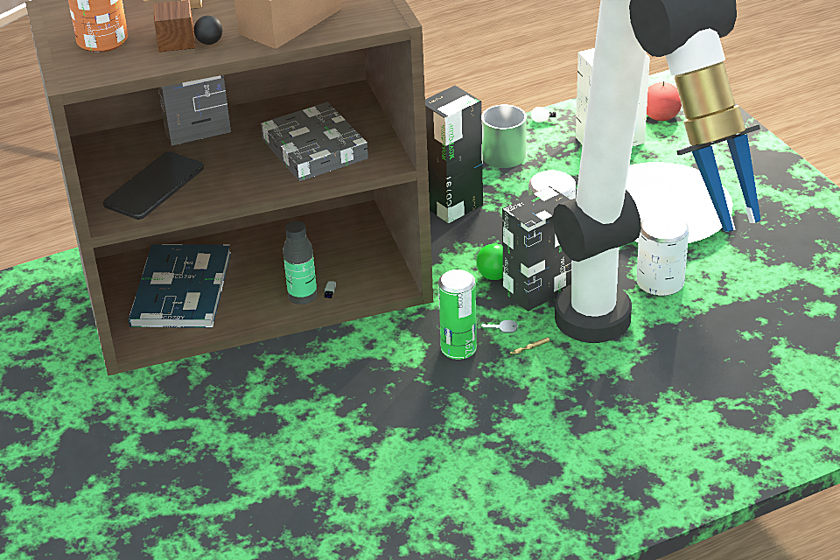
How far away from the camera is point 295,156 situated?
227.2 centimetres

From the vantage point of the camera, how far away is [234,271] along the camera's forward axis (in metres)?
2.495

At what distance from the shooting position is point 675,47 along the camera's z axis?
1874 millimetres

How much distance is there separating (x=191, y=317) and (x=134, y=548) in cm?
43.2

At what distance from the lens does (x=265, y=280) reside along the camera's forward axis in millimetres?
2475

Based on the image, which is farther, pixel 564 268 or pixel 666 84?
pixel 666 84

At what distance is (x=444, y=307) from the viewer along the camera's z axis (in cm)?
227.9

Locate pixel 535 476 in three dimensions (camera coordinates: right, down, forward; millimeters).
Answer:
(156, 266, 2144)

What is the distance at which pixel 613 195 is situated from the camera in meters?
2.205

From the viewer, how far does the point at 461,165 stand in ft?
8.379

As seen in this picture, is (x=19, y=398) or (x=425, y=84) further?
(x=425, y=84)

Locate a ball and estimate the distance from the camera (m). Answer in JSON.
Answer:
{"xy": [490, 262], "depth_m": 2.444}

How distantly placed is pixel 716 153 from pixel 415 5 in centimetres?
191.3

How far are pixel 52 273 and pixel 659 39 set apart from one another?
112.6cm

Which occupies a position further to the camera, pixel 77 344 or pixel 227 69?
pixel 77 344

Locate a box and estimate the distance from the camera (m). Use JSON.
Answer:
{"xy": [454, 153], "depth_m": 2.528}

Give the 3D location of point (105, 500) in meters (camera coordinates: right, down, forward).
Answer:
(-0.425, 0.297, 2.140)

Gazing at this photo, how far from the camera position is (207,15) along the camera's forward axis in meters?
2.191

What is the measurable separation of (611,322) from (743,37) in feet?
7.072
